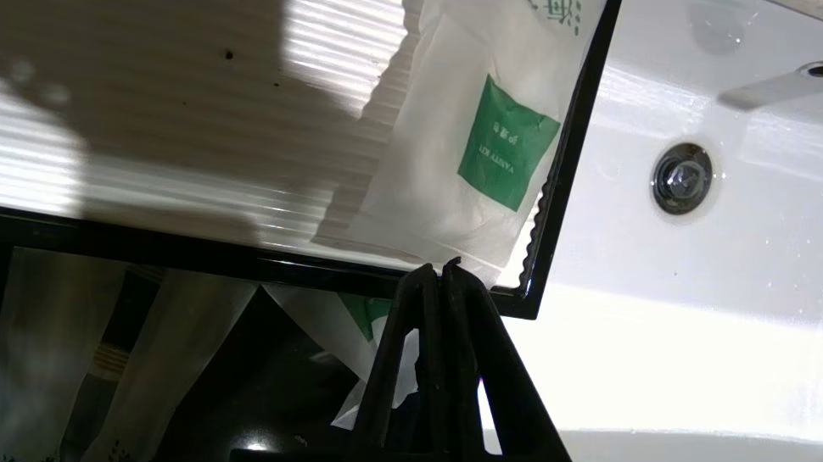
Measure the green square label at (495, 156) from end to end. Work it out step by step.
True size: about 3.0 cm
Edges: (478, 190), (522, 105)
Size in pixels = sqrt((522 - 478)^2 + (190 - 105)^2) = 96 px
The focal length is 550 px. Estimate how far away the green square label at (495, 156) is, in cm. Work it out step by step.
Distance from the camera = focal length * true size / size in pixels = 550 * 3.0 / 96 = 17.2 cm
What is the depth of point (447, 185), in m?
0.17
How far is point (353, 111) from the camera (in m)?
0.17
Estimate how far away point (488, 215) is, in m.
0.18
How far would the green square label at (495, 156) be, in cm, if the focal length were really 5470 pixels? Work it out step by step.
Distance from the camera = focal length * true size / size in pixels = 5470 * 3.0 / 96 = 170.9 cm
